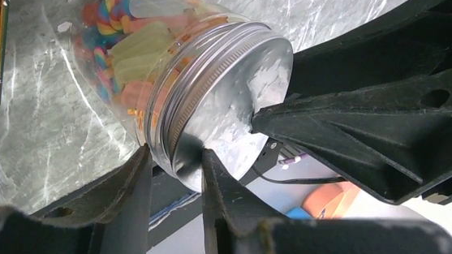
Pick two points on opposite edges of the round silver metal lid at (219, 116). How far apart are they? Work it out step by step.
True size ≈ 8.1 cm
Edges: (190, 187), (259, 23)
Size in pixels = √((259 - 190)² + (187 - 23)²) = 178 px
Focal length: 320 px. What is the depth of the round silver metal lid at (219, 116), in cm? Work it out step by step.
Depth = focal length × true size / size in pixels = 320 × 8.1 / 178 = 14.6 cm
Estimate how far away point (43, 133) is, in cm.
21.5
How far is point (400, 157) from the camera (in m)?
0.14
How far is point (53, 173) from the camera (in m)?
0.24
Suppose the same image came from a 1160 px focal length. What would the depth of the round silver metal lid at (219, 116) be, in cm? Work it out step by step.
Depth = focal length × true size / size in pixels = 1160 × 8.1 / 178 = 52.8 cm
